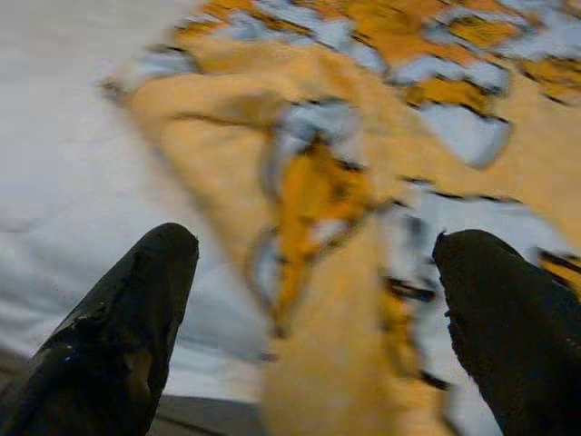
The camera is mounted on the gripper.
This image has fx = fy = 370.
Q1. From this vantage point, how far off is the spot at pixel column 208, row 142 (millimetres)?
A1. Approx. 321 millimetres

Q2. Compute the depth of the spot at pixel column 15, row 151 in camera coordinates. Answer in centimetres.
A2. Approx. 43.1 centimetres

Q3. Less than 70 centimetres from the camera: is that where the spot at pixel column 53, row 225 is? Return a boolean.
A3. True

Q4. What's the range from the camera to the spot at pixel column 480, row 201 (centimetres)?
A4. Approx. 29.5 centimetres

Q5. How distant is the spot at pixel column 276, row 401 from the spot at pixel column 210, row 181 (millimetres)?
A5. Approx. 178 millimetres

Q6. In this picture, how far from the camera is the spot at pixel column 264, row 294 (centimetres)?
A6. Approx. 28.0 centimetres

